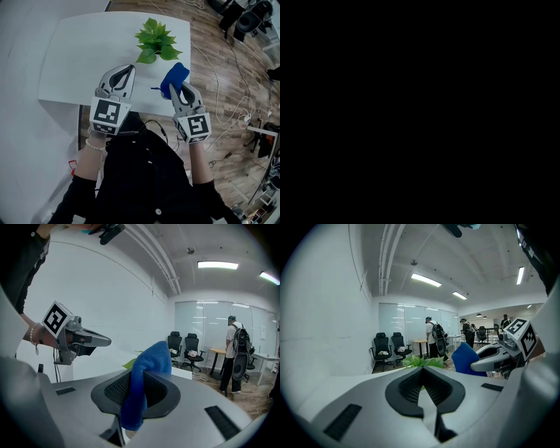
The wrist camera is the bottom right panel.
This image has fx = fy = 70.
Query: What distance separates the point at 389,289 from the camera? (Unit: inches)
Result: 93.8in
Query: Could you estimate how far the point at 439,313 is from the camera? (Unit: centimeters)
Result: 388.2cm
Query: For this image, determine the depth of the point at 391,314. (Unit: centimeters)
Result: 249.6cm
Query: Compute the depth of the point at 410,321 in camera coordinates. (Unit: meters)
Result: 2.906m
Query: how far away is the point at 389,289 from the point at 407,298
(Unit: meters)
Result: 0.943m
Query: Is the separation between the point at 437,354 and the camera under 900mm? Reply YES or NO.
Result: NO
